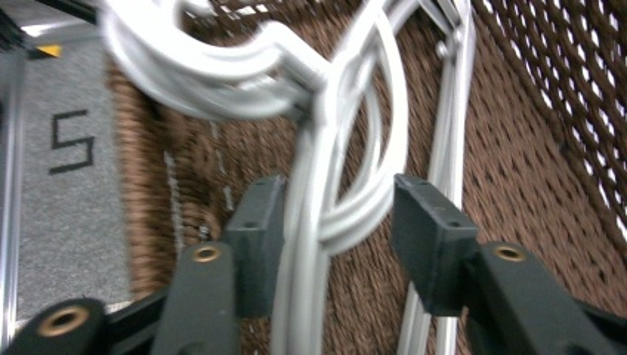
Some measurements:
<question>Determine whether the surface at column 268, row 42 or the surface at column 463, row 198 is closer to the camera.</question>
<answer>The surface at column 268, row 42.</answer>
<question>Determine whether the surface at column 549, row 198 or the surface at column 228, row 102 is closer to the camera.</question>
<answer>The surface at column 228, row 102.</answer>
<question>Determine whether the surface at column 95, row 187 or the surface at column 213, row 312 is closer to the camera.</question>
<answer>The surface at column 213, row 312.</answer>
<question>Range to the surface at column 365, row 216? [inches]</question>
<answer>5.0 inches.</answer>
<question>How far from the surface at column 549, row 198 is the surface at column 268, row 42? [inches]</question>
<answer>8.5 inches.</answer>
